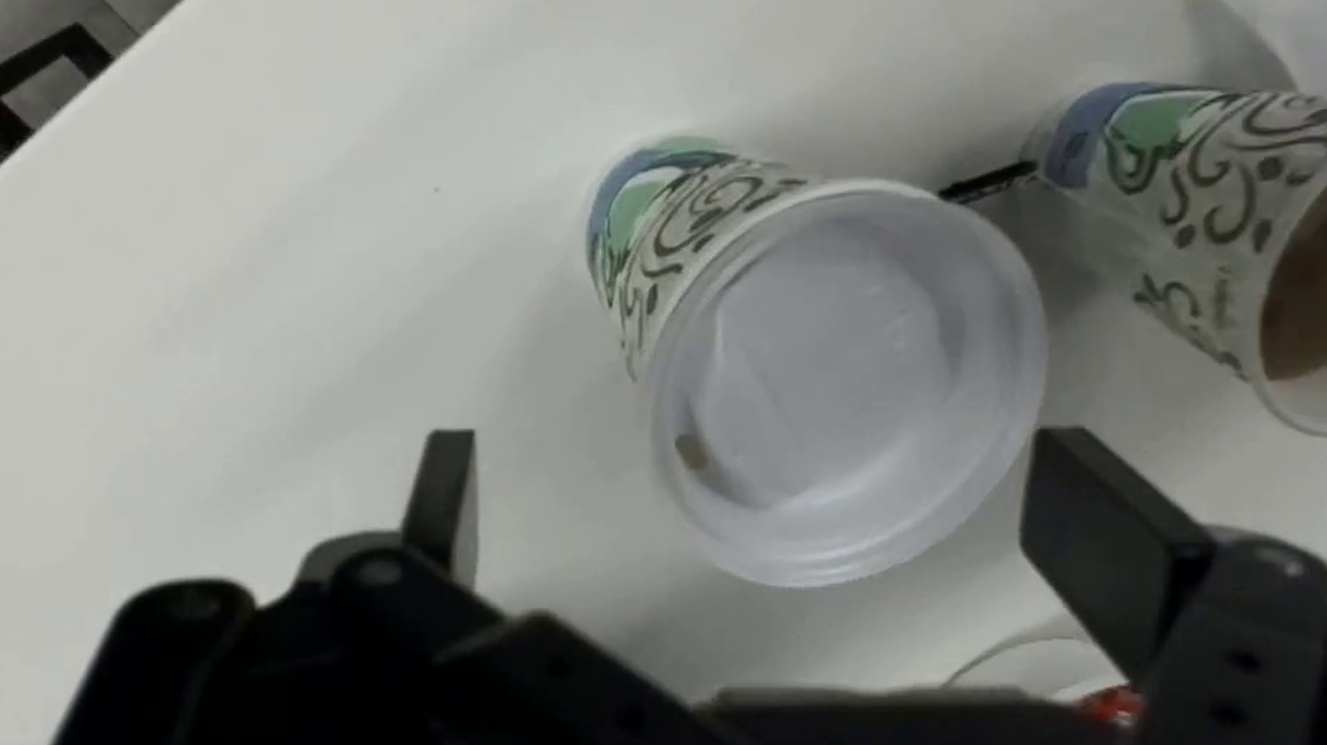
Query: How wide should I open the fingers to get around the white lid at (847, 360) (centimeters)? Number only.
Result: 9
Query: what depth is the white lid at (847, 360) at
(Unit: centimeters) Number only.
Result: 23
